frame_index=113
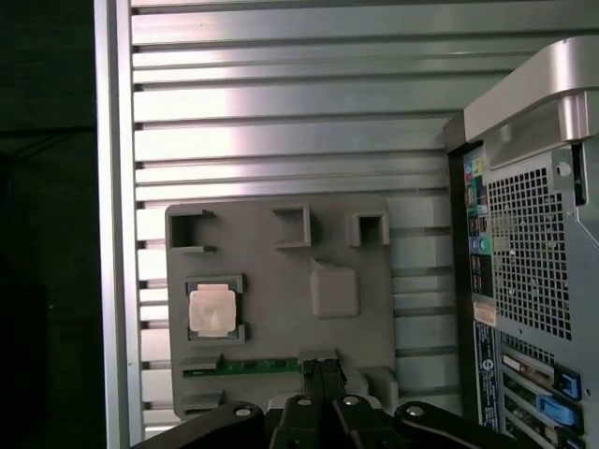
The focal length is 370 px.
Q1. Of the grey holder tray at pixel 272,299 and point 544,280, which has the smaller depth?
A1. Point 544,280.

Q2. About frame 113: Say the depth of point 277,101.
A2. 37.4 centimeters.

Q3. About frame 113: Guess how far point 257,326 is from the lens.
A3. 36.0 centimeters.

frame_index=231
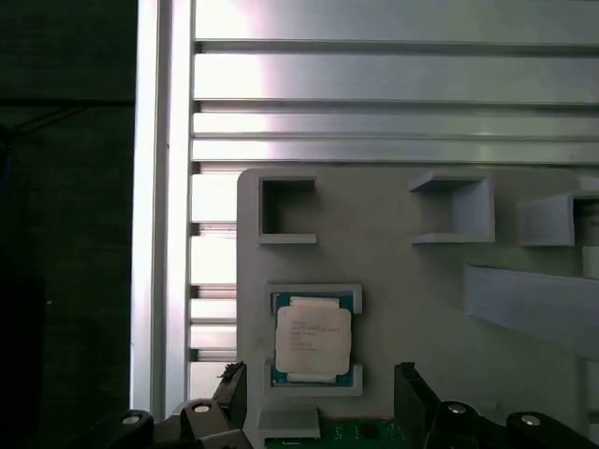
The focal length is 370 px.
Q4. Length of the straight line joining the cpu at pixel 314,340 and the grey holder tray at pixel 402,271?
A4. 6.9 centimeters.

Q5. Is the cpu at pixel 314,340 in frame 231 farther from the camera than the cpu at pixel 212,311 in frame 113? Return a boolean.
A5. False

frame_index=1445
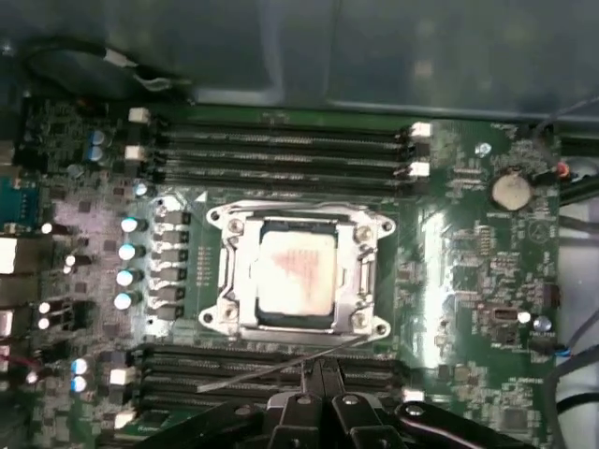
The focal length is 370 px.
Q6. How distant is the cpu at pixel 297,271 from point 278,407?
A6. 9.3 centimeters.

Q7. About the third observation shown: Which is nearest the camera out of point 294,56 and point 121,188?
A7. Point 294,56.

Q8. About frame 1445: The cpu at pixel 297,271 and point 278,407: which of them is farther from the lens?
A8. The cpu at pixel 297,271.

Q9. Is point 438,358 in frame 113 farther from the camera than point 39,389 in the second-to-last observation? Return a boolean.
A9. False

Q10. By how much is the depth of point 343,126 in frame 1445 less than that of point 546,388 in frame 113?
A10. 5.6 centimeters.

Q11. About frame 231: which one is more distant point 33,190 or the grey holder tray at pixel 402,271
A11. Point 33,190.

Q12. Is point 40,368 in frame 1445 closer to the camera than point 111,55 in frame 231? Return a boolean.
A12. True

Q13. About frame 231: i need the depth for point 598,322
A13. 13.1 centimeters.

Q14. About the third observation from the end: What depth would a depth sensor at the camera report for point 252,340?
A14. 36.0 centimeters.

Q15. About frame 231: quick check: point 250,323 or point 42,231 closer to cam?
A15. Point 250,323.

